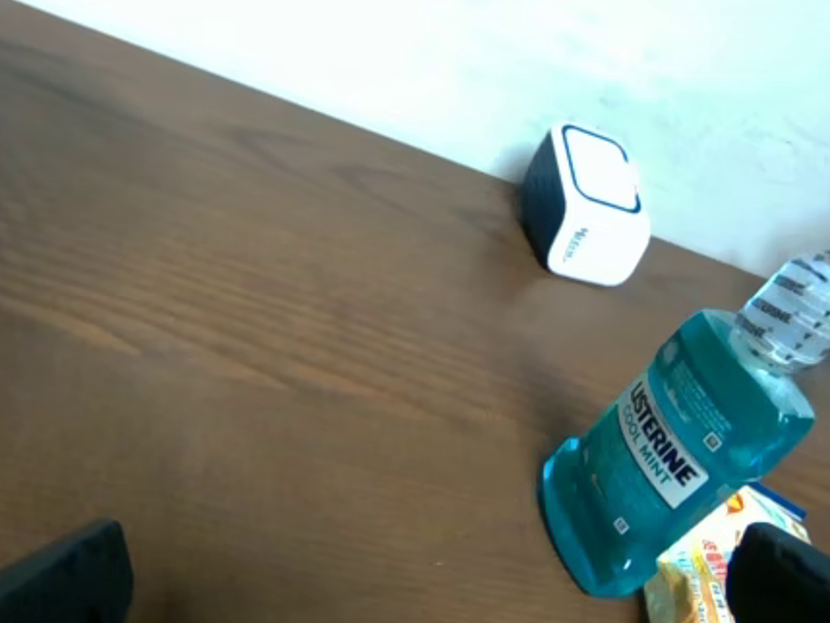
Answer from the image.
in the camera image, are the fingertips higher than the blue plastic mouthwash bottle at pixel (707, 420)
no
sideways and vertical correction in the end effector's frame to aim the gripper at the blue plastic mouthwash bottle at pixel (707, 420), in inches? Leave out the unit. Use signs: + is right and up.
[4.3, -2.5]
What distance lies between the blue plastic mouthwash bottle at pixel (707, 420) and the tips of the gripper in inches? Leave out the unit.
7.2
